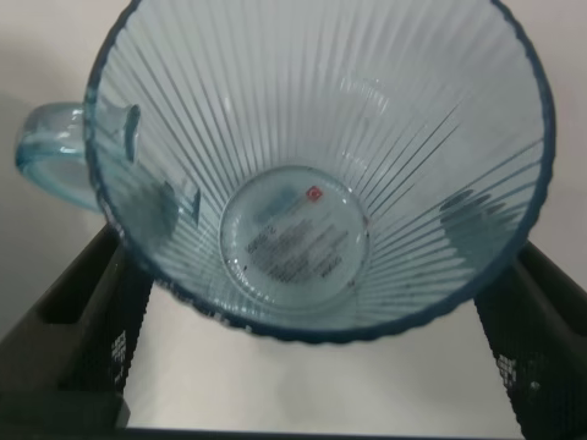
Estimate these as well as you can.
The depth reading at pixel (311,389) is 6.4 inches.
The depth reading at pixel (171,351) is 6.4 inches.
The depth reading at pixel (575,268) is 7.2 inches.
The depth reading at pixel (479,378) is 6.6 inches.
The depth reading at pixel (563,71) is 8.4 inches.
